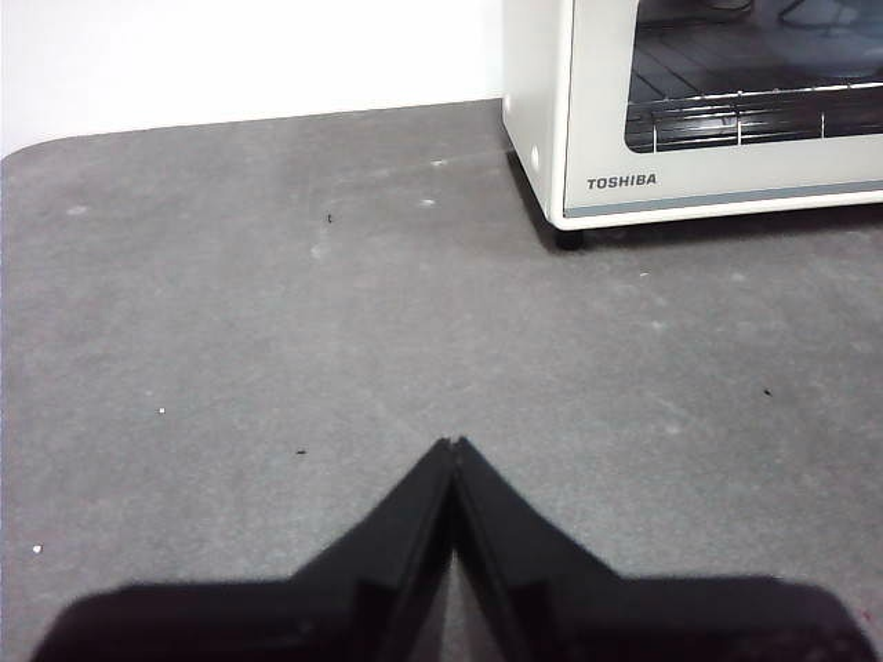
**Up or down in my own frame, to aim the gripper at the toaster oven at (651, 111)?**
You'd move up.

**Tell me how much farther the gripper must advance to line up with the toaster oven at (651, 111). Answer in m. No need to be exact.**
Approx. 0.26 m.

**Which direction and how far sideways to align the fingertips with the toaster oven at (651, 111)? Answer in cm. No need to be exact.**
Approximately 11 cm right.

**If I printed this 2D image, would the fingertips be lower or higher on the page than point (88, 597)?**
In the 2D image, the fingertips appear higher than point (88, 597).

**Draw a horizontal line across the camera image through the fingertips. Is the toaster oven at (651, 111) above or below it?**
The toaster oven at (651, 111) appears above the fingertips in the camera image.

